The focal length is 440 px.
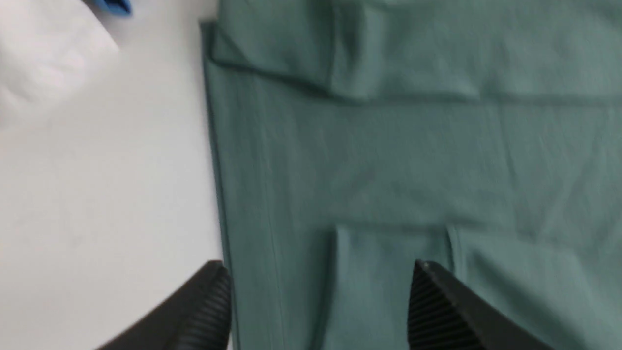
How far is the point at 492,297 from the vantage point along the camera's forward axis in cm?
21.1

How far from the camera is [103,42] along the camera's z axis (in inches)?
8.01

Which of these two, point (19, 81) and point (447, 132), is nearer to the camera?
point (19, 81)

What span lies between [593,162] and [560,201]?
0.027 meters

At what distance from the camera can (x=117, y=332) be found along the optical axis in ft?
0.688

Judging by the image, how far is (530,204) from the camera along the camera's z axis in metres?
0.218

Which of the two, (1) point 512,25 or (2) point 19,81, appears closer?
(2) point 19,81

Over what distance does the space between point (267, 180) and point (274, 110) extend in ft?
0.117

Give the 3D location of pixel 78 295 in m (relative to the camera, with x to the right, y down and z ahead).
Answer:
(-0.110, 0.057, 0.212)

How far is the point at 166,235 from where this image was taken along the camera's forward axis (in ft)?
0.711

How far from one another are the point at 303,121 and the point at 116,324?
132 millimetres

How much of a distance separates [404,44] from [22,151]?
0.198 meters

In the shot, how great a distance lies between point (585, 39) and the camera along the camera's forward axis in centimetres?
23.0

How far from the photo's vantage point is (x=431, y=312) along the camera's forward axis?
0.330 ft

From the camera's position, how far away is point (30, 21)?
179 mm

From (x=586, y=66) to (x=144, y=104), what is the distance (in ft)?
0.740

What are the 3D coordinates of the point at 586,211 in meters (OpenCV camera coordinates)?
(0.135, 0.018, 0.218)

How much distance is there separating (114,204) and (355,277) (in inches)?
4.83

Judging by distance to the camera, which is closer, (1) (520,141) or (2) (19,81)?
(2) (19,81)

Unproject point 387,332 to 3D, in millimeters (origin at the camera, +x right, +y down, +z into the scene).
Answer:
(36, 75, 211)

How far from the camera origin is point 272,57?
0.747 feet
